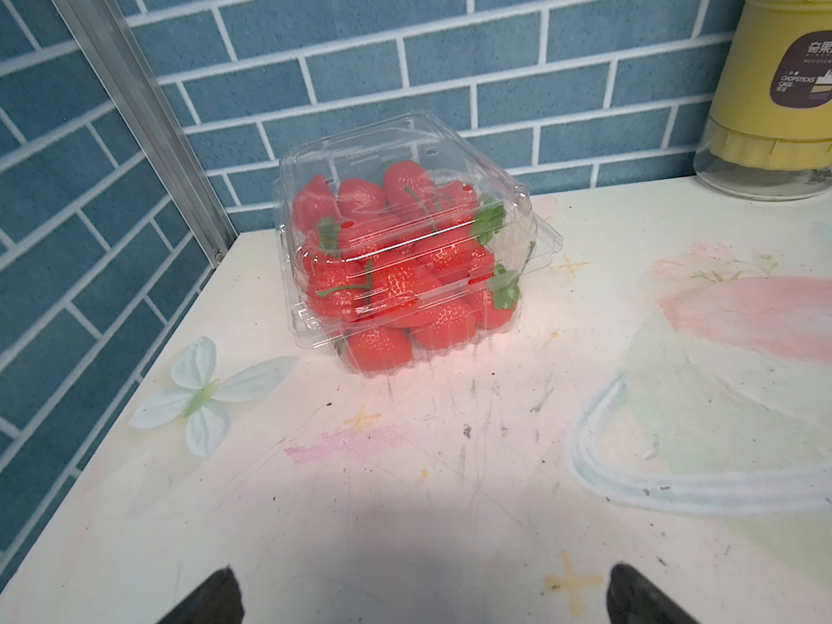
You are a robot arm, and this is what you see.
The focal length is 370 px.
Aligning with the small round label. Lateral correction? Vertical correction? Reply in plain English. You'd go 25.5 cm right and 13.9 cm up.
Which way should you move, and how far in each direction, so you point directly at the strawberry box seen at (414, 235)? Reply in plain English. About 0.5 cm left and 4.8 cm up.
How much farther forward along the approach axis is the small round label than the fingertips? Reply in plain English. Around 23.4 cm to go.
Robot, how far forward along the tool axis is the strawberry box from your fingertips? Reply in plain English. 16.8 cm more.
